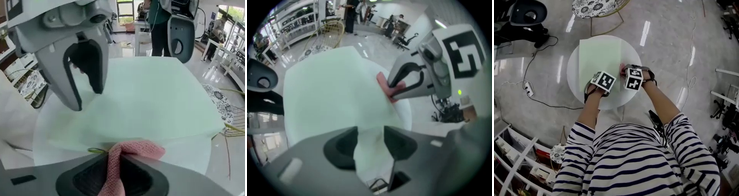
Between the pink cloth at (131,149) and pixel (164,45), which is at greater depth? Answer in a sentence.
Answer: Pixel (164,45) is further.
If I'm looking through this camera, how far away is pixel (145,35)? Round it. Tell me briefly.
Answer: Depth: 1.15m.
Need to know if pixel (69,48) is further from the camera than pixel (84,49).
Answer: no
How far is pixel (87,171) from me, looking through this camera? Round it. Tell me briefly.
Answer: Roughly 0.05m from the viewpoint.
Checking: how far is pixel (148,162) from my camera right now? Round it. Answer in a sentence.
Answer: I'd say 0.06m.
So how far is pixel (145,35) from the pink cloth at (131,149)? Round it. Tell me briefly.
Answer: roughly 1.49m
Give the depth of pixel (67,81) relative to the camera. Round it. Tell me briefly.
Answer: Somewhere near 0.08m.
